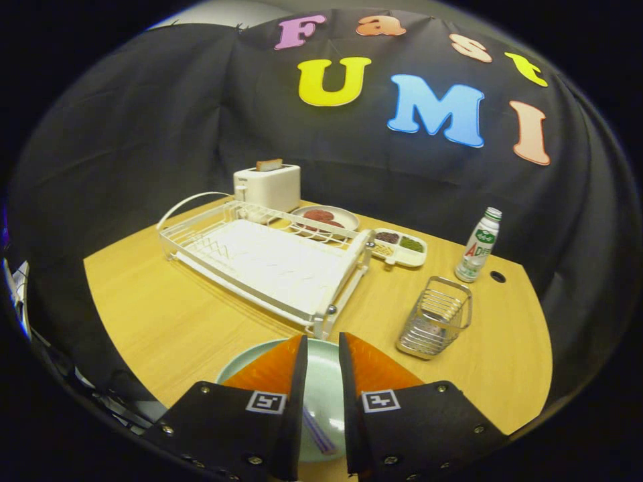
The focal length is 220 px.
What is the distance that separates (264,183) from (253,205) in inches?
2.82

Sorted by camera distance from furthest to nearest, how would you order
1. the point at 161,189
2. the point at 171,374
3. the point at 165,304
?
the point at 161,189 > the point at 165,304 > the point at 171,374

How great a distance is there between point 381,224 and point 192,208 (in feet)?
2.739

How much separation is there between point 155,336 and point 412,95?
987mm

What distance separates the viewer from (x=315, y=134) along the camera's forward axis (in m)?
0.759

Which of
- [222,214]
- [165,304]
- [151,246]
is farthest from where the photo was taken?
[222,214]

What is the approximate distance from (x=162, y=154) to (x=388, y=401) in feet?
3.458

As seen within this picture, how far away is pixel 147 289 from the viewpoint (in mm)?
326

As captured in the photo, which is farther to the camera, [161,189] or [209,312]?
[161,189]

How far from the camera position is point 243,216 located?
57.7 centimetres

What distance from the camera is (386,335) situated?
0.289 m

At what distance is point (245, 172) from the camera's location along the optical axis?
1.837 ft

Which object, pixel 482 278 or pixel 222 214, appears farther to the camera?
pixel 222 214

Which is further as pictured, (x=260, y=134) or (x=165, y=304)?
(x=260, y=134)

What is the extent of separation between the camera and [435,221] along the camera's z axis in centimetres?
72.7

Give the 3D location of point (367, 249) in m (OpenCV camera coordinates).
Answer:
(0.089, 0.018, 0.419)

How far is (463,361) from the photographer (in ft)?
0.743

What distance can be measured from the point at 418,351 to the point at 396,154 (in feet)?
2.280

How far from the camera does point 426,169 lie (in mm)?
663

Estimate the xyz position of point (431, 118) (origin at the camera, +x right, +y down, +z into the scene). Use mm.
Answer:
(368, -483, 565)

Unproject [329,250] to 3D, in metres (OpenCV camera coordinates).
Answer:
(0.017, 0.024, 0.481)

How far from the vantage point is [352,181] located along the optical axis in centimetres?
79.5

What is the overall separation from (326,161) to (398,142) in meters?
0.285
